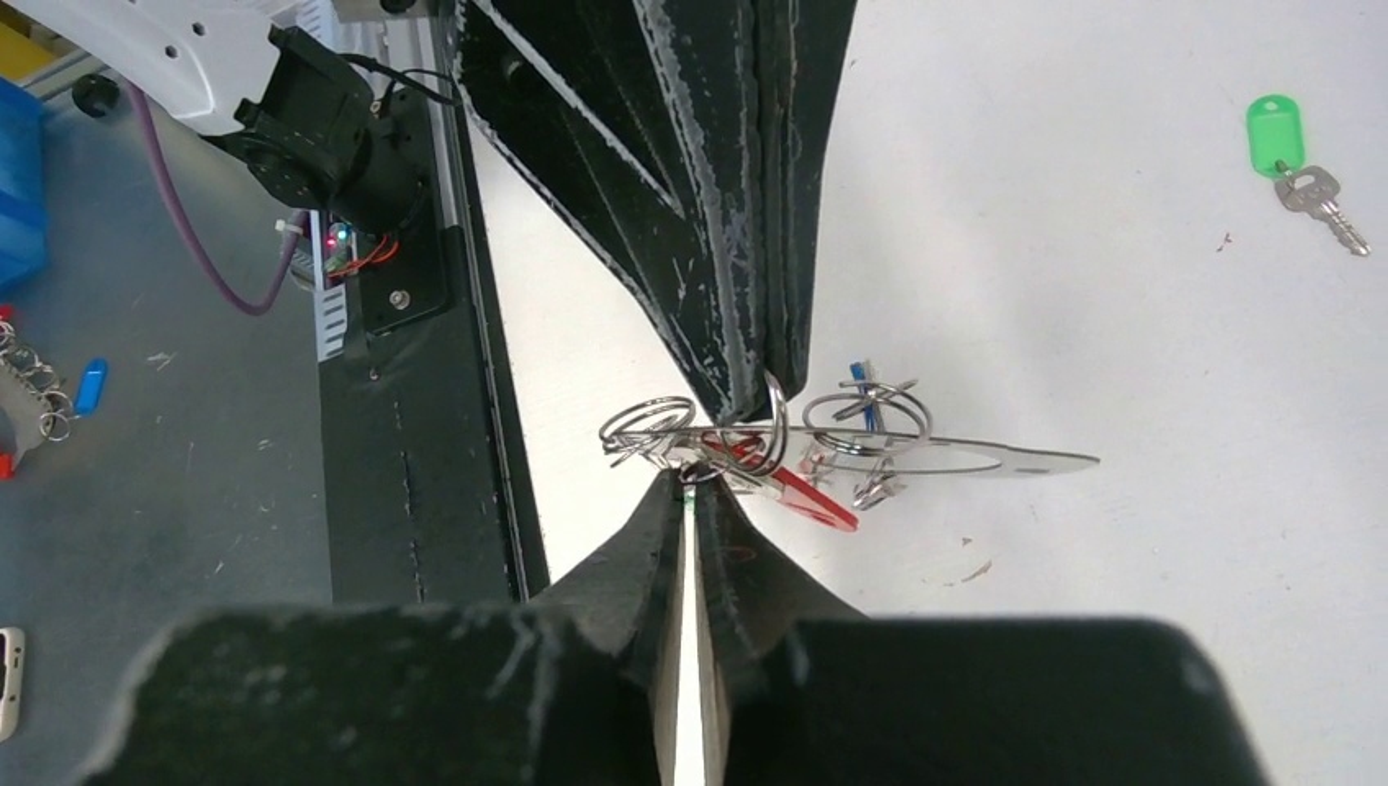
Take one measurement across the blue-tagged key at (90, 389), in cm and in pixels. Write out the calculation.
Actual size ≈ 4.8 cm
Opposite edges: (83, 416), (99, 359)
Apparent size = √((99 - 83)² + (416 - 359)²) = 59 px
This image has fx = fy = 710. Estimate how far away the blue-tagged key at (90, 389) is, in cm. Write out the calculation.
Depth = focal length · actual size / apparent size = 710 · 4.8 / 59 = 57.8 cm
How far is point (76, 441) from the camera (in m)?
0.57
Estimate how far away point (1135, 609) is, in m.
0.34
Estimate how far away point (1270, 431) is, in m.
0.34
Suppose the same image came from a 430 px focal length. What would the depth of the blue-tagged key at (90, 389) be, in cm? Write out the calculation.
Depth = focal length · actual size / apparent size = 430 · 4.8 / 59 = 35.0 cm
